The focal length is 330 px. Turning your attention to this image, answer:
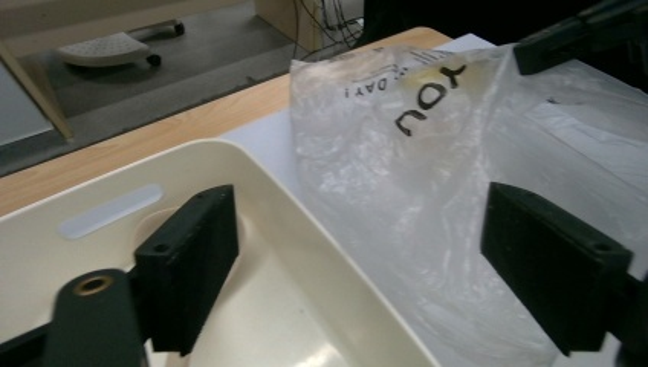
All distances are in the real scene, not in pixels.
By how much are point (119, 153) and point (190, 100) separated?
1.155 metres

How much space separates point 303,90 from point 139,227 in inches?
10.06

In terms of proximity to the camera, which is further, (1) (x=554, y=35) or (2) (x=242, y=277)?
(2) (x=242, y=277)

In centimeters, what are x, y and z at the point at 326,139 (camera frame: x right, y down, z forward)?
(0.2, -5.2, 39.1)

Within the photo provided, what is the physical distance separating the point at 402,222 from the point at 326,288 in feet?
0.397

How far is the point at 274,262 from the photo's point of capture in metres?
0.285

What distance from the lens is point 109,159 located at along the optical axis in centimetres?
39.2

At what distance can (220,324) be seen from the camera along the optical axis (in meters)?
0.253

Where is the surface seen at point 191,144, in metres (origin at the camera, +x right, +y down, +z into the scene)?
(-0.100, -0.030, 0.250)

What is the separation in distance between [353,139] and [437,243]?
14.7 centimetres

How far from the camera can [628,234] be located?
319mm

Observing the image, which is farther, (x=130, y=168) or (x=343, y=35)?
(x=343, y=35)

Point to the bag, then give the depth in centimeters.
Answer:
[398,190], 33.9 centimeters

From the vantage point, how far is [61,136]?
1260 mm

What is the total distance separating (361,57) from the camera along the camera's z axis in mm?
431

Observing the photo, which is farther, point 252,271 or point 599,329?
point 252,271

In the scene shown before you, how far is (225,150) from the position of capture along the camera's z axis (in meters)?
0.256

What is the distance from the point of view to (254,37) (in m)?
1.826
